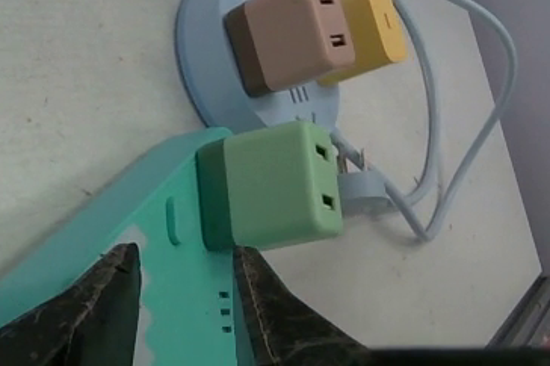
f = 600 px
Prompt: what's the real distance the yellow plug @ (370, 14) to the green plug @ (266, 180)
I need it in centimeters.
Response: 13.1 centimeters

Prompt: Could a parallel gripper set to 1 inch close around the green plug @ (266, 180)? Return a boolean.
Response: false

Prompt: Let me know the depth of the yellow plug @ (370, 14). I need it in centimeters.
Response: 28.7 centimeters

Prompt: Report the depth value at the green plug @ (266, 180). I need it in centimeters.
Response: 20.4 centimeters

